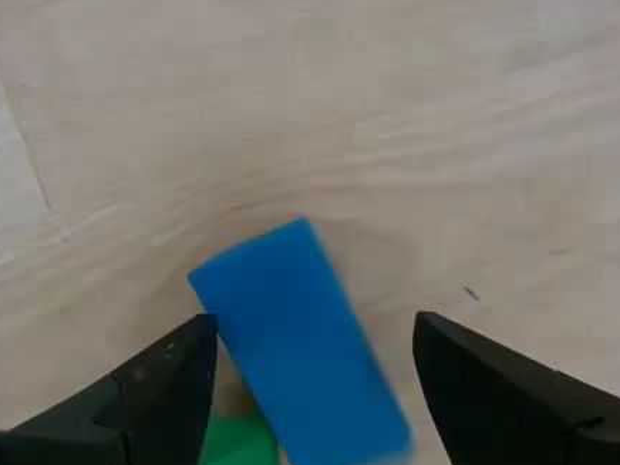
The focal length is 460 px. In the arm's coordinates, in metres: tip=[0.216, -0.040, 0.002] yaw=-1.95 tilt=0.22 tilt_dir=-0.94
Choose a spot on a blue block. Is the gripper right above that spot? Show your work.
Blue block: at (300, 349)
Spot straight below the gripper: (310, 336)
Offset right in the image ≈ -0.004 m
Offset up in the image ≈ -0.001 m
Image right, in the arm's axes = (cos(yaw), sin(yaw)) = (cos(-1.95), sin(-1.95)) = (-0.370, -0.929)
Image up, in the arm's axes = (-sin(yaw), cos(yaw)) = (0.929, -0.370)
Move = offset right × image right + offset up × image up = -0.004 × (-0.370, -0.929) + (-0.001) × (0.929, -0.370) = (0.001, 0.004) m
Target = tip + move = (0.216, -0.040) + (0.001, 0.004) = (0.217, -0.036) m
Length of the move = √(0.001² + 0.004²) = 0.004 m
Lined up (within 0.02 m)? 0.004 < 0.02, so yes
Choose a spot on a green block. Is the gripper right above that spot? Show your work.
Green block: at (232, 458)
Spot straight below the gripper: (310, 336)
Offset right in the image ≈ -0.020 m
Offset up in the image ≈ -0.026 m
Image right, in the arm's axes = (cos(yaw), sin(yaw)) = (cos(-1.95), sin(-1.95)) = (-0.370, -0.929)
Image up, in the arm's axes = (-sin(yaw), cos(yaw)) = (0.929, -0.370)
Move = offset right × image right + offset up × image up = -0.020 × (-0.370, -0.929) + (-0.026) × (0.929, -0.370) = (-0.017, 0.028) m
Target = tip + move = (0.216, -0.040) + (-0.017, 0.028) = (0.199, -0.012) m
Length of the move = √((-0.017)² + 0.028²) = 0.033 m
Lined up (within 0.02 m)? 0.033 ≥ 0.02, so no
